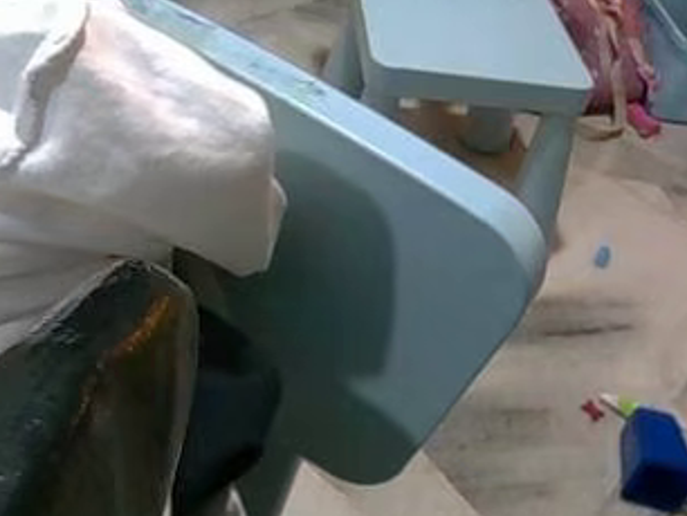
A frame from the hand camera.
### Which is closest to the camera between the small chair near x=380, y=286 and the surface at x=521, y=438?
small chair near x=380, y=286

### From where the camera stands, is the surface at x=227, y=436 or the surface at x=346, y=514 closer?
surface at x=227, y=436

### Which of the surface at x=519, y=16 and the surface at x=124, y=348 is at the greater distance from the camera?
surface at x=519, y=16

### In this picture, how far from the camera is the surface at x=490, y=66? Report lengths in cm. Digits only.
111.6

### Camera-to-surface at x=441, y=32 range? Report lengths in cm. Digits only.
115.7

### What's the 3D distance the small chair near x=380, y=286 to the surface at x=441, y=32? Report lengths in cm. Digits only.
81.9

